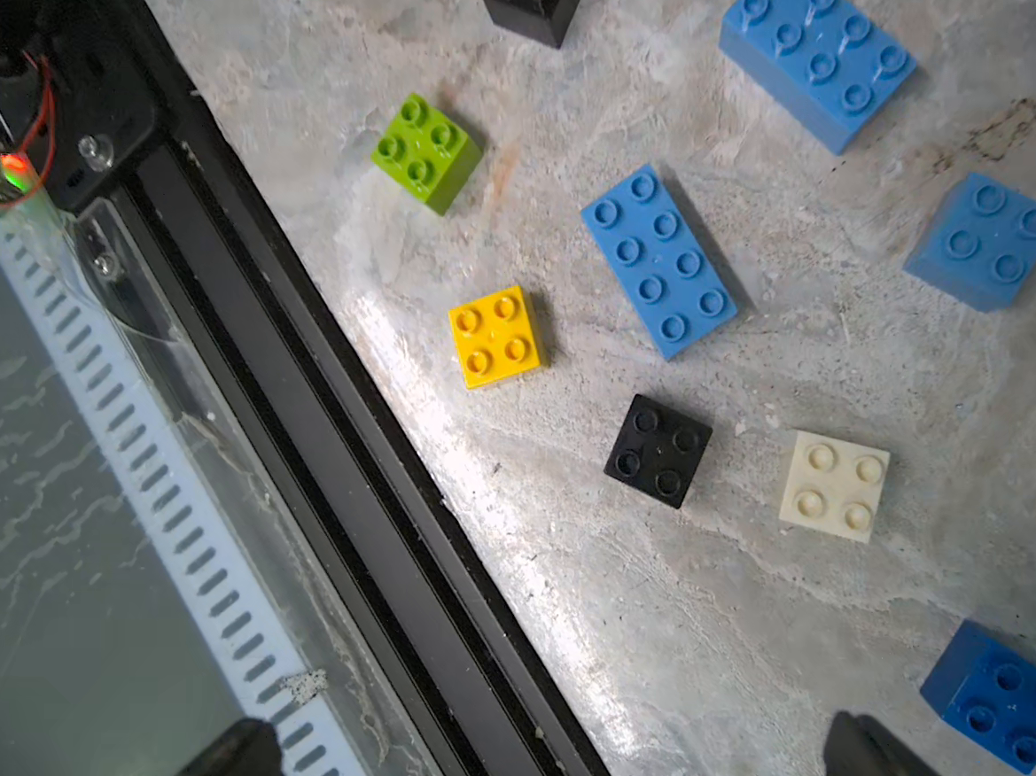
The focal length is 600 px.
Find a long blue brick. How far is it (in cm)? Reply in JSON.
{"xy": [801, 39], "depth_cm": 20.9}
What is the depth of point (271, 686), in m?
0.274
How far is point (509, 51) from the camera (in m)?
0.250
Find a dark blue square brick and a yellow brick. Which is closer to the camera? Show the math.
Dark blue square brick: pixel (990, 692), depth ≈ 20.4 cm
Yellow brick: pixel (494, 322), depth ≈ 24.1 cm
Comparison: 20.4 < 24.1
Closer to the camera: dark blue square brick
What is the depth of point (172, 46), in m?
0.283
